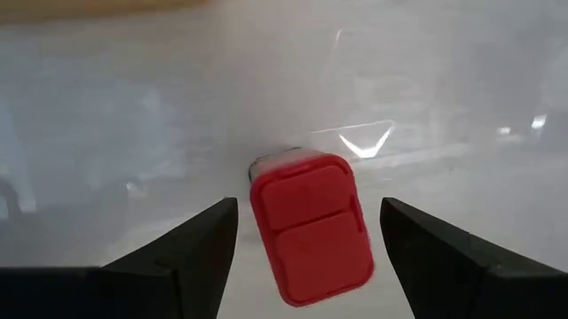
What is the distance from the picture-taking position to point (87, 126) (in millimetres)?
187

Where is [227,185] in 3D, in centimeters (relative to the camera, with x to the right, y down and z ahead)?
(-4.1, 1.6, 20.2)

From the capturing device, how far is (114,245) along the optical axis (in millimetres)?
196

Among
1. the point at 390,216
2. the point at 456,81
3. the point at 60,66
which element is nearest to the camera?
the point at 390,216

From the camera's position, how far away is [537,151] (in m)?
0.230

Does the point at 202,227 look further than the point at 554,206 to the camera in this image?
No

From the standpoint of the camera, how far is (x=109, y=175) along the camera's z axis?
192 mm

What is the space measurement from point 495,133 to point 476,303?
0.211 meters

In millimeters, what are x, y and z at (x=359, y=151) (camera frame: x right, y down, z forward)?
(54, -8, 211)

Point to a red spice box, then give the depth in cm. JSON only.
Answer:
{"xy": [310, 225], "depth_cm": 12.5}

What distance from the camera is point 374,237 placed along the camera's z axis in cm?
21.9

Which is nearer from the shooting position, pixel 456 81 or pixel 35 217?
pixel 35 217

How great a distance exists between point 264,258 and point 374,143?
116 millimetres

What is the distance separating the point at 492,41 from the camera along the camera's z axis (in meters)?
0.216

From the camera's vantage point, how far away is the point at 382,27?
205mm

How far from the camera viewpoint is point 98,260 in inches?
7.72

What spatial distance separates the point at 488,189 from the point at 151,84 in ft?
0.867

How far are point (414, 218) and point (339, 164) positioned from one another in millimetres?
45
